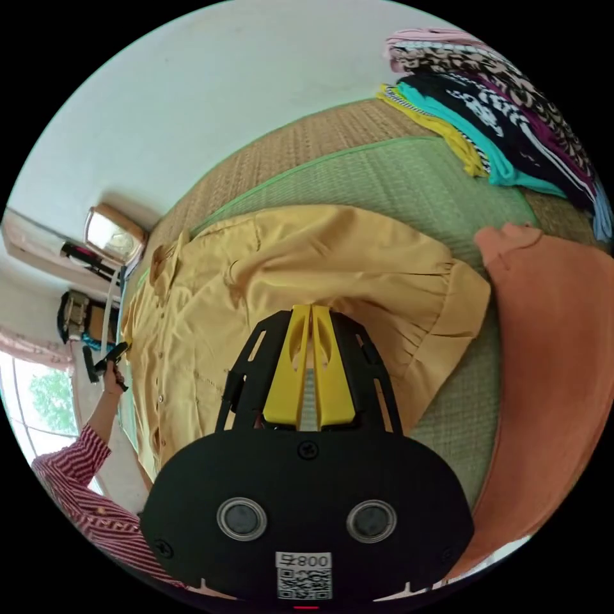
### How far does the spot at (x=222, y=171) lie from the point of view of this shot (centimetres)?
about 38.1 centimeters

### What distance is there between the spot at (x=262, y=249) and the spot at (x=222, y=171) (centimetres)?
about 42.2 centimeters

### What is the distance between the camera and the spot at (x=329, y=164) (centimetres)?
about 22.6 centimeters

